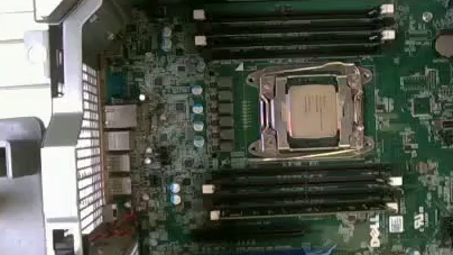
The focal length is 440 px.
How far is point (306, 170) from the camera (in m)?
0.356
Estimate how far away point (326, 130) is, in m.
0.352
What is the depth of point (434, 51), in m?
0.355
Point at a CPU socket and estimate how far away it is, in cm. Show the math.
Position in the image: (311, 105)
Edge pixels: (260, 112), (362, 109)
Apparent span = √((362 - 260)² + (112 - 109)²) = 102 px
True span ≈ 8.2 cm
Depth = focal length × true span / apparent span = 440 × 8.2 / 102 = 35.4 cm
